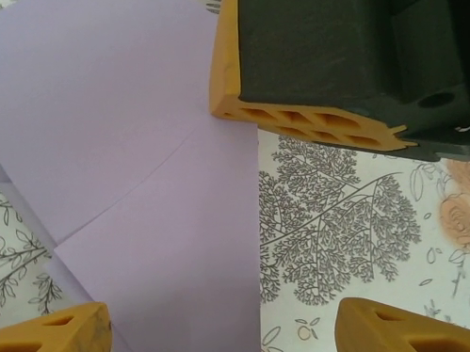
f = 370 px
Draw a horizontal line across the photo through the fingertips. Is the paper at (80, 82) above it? Yes.
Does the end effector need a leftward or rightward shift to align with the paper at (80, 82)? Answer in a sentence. For alignment with the paper at (80, 82), the direction of travel is left.
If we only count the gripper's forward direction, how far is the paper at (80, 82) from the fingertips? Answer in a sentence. Moving straight along its axis, the tool tip reaches the level of the paper at (80, 82) after 79 mm.
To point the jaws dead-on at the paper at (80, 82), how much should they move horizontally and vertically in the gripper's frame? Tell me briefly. You'd move 56 mm left and 44 mm up.
